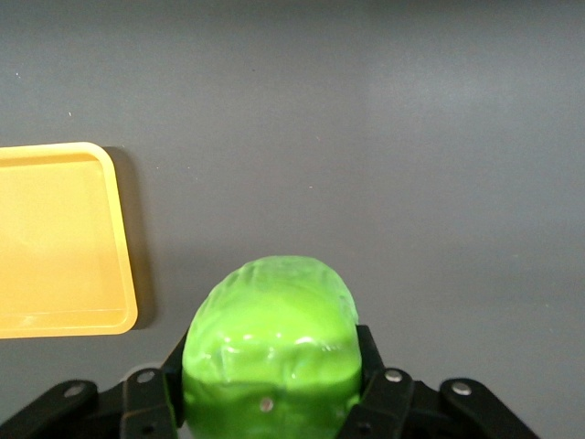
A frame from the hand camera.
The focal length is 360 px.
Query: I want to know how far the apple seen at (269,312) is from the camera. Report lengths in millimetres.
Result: 109 mm
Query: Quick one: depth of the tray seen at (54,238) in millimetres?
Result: 501 mm
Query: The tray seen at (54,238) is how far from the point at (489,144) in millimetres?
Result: 606 mm
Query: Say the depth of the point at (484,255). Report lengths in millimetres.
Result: 476 mm
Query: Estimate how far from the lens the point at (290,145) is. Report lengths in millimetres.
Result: 459 mm
